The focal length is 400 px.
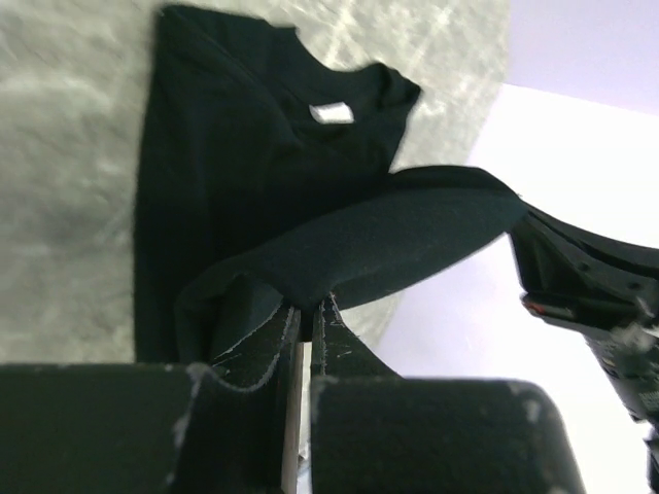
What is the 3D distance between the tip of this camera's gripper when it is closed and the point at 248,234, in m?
0.130

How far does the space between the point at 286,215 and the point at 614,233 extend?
1.998 ft

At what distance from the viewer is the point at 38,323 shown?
18.1 cm

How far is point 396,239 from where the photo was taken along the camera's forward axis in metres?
0.187

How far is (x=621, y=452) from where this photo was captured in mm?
601

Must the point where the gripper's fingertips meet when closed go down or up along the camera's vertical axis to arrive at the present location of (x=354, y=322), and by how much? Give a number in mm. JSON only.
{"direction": "down", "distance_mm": 85}

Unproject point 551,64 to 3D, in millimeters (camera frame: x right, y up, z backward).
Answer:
(362, 300, -646)

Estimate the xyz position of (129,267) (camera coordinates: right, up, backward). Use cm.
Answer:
(-10.4, -0.9, -21.0)

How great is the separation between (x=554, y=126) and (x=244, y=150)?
677 mm

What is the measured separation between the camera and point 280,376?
0.075 meters

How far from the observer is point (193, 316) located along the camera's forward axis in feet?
0.630

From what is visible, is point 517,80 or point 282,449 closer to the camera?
point 282,449

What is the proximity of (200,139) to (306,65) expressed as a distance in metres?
0.092

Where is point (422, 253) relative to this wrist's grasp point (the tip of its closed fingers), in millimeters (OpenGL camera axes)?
(55, 16, -58)

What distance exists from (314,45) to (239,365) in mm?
238

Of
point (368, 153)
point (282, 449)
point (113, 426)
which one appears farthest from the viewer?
point (368, 153)

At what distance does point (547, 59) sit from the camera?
64.0 cm

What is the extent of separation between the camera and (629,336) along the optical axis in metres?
0.270

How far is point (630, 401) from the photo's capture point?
32.2cm

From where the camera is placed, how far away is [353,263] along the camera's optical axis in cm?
16.2

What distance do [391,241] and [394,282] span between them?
1.21 inches

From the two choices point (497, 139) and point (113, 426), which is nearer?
point (113, 426)

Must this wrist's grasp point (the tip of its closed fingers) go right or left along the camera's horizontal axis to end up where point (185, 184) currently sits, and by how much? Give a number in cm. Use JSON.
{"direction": "left", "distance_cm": 6.8}

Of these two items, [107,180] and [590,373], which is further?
[590,373]

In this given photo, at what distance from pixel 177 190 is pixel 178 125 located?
3.4 centimetres

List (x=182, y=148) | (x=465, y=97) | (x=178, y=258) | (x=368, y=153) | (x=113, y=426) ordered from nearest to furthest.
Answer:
(x=113, y=426) → (x=182, y=148) → (x=178, y=258) → (x=368, y=153) → (x=465, y=97)

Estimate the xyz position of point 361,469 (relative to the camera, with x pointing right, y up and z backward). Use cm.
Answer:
(0.2, -1.6, -2.9)
